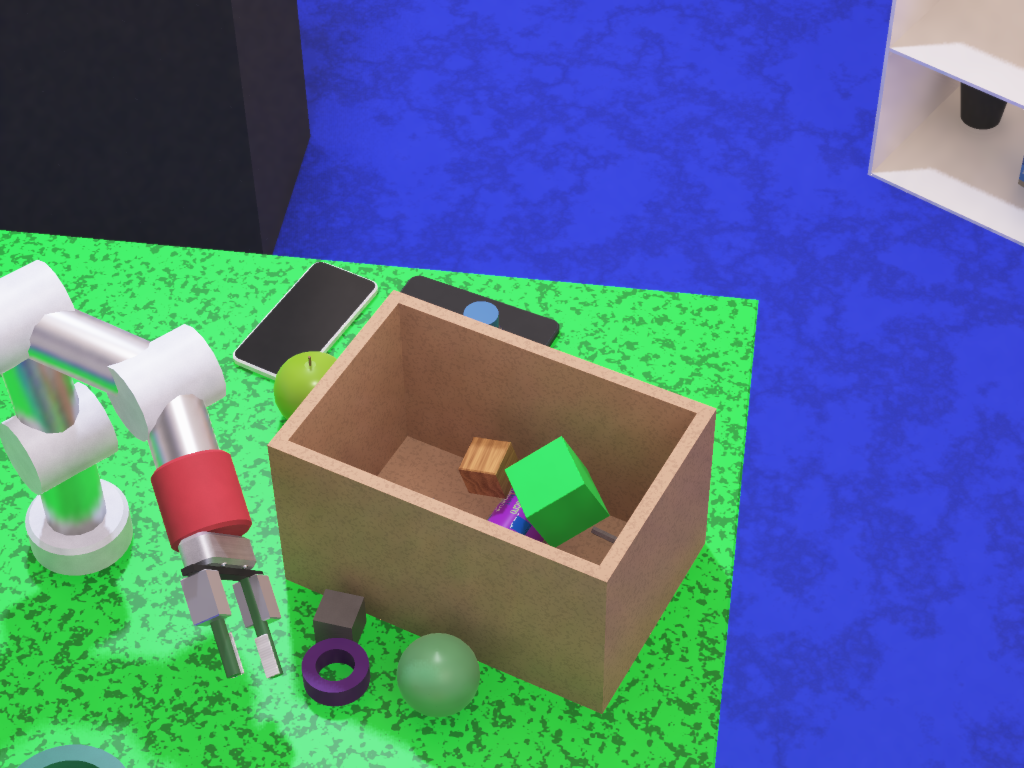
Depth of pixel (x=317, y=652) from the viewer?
Depth: 1.76 m.
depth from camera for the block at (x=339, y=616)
Approximately 1.77 m.
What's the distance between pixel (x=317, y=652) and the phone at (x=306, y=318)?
Roughly 0.40 m in a straight line.
